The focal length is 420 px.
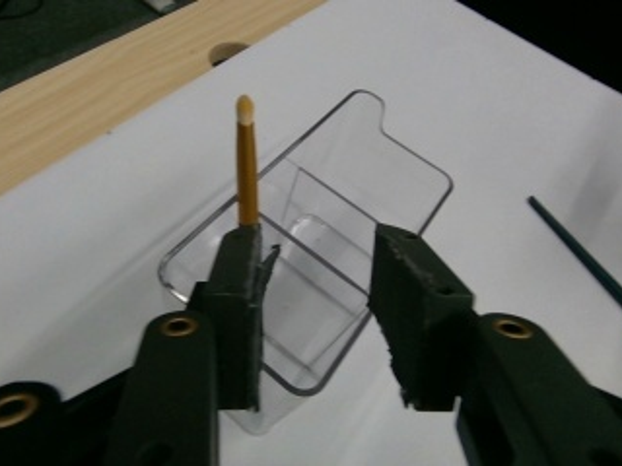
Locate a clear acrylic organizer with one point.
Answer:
(376, 154)

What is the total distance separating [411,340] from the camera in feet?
0.27

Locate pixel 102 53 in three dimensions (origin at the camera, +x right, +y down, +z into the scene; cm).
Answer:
(-17.6, -15.1, 34.1)

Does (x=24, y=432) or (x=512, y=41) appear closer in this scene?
(x=24, y=432)

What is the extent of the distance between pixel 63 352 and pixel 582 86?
50.3 cm

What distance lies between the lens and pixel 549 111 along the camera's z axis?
0.40m

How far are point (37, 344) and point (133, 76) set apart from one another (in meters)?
0.23

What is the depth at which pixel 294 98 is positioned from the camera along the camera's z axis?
0.33 meters

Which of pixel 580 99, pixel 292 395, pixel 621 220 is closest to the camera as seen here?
pixel 292 395

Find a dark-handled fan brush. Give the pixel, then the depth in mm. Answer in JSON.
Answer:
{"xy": [609, 282], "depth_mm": 302}

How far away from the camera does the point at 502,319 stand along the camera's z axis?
0.244 ft

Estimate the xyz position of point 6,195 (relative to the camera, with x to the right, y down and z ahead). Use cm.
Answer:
(-17.8, -2.2, 23.4)

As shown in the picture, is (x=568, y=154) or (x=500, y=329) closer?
(x=500, y=329)

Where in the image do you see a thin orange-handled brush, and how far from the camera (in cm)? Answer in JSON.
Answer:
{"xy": [247, 166], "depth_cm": 13.7}

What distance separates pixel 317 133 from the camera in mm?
181

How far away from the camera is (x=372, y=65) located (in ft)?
1.25

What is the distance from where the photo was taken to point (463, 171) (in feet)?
1.09

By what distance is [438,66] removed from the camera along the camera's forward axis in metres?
0.40

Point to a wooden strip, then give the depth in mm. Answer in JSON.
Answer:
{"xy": [16, 136], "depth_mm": 280}

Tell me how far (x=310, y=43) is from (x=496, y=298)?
0.854ft

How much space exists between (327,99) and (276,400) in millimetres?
263
